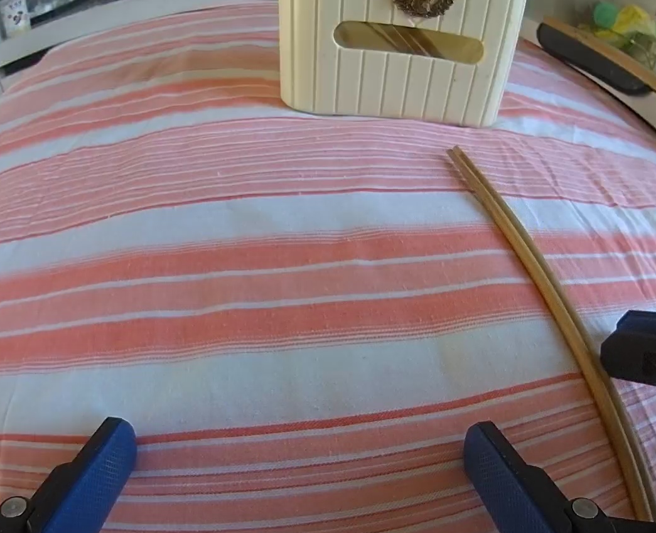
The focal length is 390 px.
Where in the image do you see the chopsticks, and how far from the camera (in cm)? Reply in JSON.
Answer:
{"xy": [547, 289], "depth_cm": 15.1}

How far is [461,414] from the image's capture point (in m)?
0.112

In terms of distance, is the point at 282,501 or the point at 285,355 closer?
the point at 282,501

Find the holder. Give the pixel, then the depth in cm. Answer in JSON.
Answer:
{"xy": [397, 26], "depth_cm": 20.1}

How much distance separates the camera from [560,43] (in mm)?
507

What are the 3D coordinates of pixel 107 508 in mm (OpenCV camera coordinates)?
(-56, 60, 73)

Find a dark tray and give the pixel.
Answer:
(598, 56)

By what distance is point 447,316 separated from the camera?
5.45 inches

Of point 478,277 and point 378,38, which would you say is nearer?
point 478,277

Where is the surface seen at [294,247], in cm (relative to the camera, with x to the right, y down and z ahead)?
(-1.4, -0.8, 15.6)

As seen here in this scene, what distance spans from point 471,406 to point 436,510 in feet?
0.119

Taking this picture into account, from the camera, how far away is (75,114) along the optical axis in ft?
0.811

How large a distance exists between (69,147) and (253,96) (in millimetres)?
134

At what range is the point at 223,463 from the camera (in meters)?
0.096

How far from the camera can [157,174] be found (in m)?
0.187

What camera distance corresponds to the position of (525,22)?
581 mm

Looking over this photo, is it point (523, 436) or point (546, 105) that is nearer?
point (523, 436)

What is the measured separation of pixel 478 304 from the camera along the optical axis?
14.3cm

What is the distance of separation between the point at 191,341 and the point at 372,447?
0.068 m

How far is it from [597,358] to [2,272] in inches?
10.55
